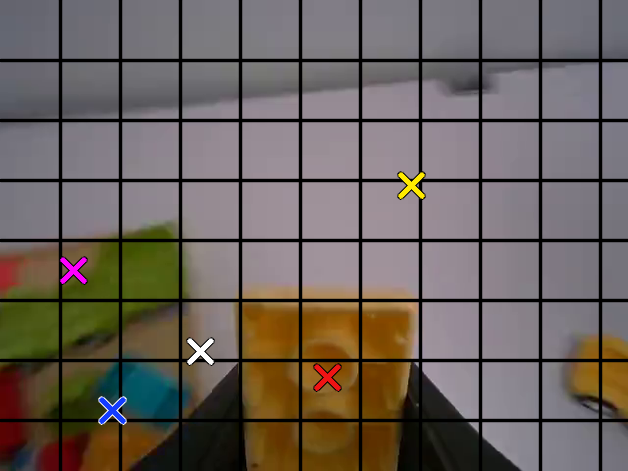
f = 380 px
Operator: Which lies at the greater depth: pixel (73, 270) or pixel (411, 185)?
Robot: pixel (411, 185)
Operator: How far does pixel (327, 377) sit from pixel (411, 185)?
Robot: approx. 35.3cm
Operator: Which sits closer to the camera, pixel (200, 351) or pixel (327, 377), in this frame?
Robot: pixel (327, 377)
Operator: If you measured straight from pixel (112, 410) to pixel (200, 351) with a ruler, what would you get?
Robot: approx. 7.3cm
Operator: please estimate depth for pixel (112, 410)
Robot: approx. 27.8cm
